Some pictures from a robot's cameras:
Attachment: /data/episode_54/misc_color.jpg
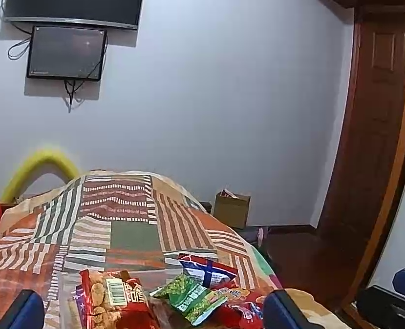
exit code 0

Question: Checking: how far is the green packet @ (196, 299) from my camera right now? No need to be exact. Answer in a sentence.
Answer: The range from the camera to the green packet @ (196, 299) is 0.3 meters.

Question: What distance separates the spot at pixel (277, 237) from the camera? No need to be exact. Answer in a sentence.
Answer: Looking through the camera, the spot at pixel (277, 237) is about 2.4 meters away.

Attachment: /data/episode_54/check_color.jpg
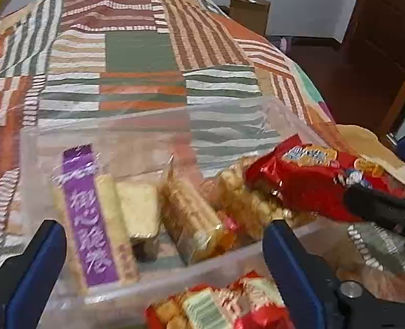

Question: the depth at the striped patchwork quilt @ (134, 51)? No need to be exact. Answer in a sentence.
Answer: From the viewpoint of this photo, the striped patchwork quilt @ (134, 51) is 0.5 meters away.

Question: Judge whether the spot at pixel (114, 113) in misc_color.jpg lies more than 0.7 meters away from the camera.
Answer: Yes.

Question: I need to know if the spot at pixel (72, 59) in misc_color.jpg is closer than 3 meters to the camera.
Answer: Yes.

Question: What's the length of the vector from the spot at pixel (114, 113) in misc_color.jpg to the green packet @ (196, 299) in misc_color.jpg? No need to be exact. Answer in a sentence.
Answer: The distance from the spot at pixel (114, 113) in misc_color.jpg to the green packet @ (196, 299) in misc_color.jpg is 1.5 meters.

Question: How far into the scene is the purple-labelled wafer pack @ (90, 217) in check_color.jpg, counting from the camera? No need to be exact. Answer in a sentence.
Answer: The estimated depth of the purple-labelled wafer pack @ (90, 217) in check_color.jpg from the camera is 0.2 meters.

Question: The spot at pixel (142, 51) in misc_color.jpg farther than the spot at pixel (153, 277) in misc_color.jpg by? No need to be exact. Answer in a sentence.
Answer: Seen from the camera, the spot at pixel (142, 51) in misc_color.jpg lies further off than the spot at pixel (153, 277) in misc_color.jpg by about 1.2 meters.

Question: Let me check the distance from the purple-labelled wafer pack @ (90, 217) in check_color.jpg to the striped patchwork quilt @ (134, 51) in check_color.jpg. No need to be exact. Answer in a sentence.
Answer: Taking depth into account, the purple-labelled wafer pack @ (90, 217) in check_color.jpg and the striped patchwork quilt @ (134, 51) in check_color.jpg are 0.3 meters apart.

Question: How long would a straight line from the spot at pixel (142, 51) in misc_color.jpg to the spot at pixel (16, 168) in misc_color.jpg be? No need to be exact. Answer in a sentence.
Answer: Between the spot at pixel (142, 51) in misc_color.jpg and the spot at pixel (16, 168) in misc_color.jpg, the distance is 1.0 meters.

